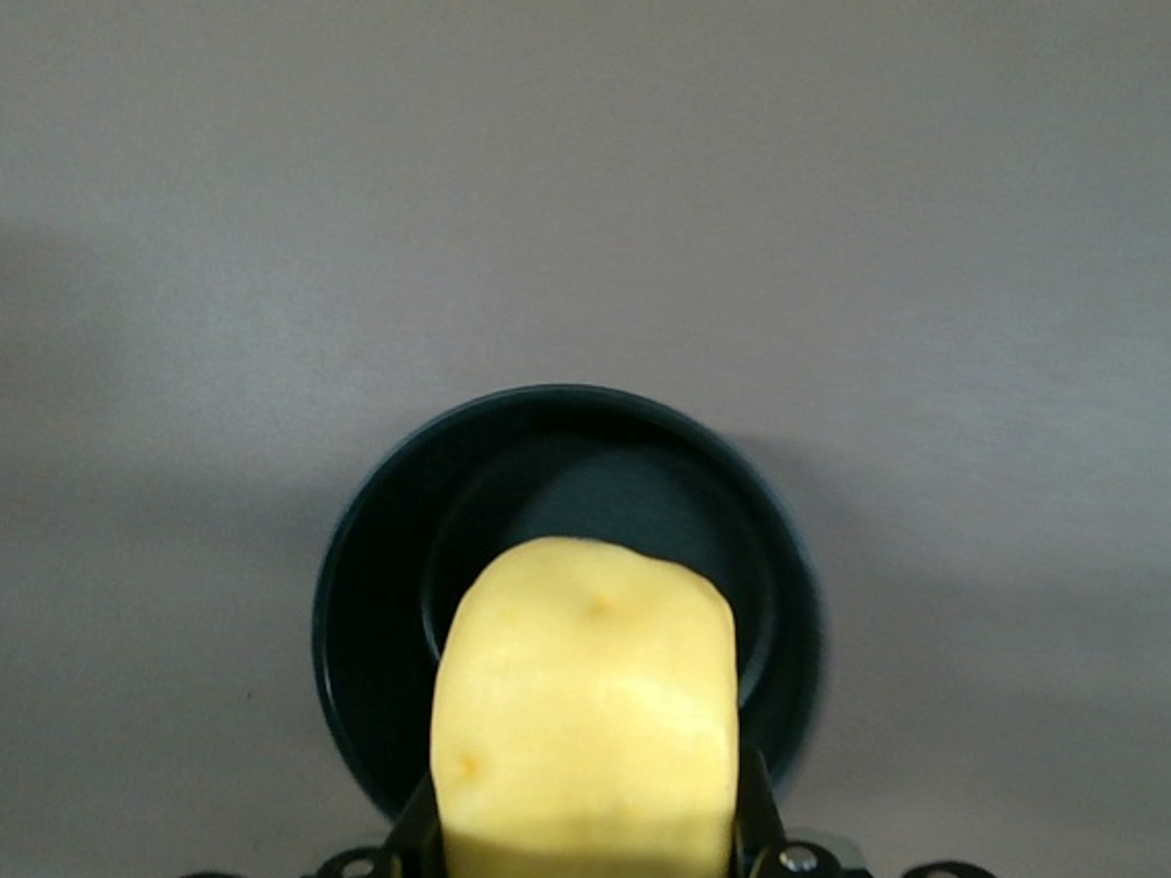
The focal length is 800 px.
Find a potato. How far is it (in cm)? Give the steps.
Pixel: (585, 724)
Endpoints: (432, 764), (736, 764)
Size in pixels = 736 - 432 = 304 px
Actual size ≈ 5.0 cm
Depth = focal length · actual size / size in pixels = 800 · 5.0 / 304 = 13.2 cm
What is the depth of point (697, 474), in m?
0.34
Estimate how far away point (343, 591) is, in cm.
28.3
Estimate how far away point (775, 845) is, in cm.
11.9
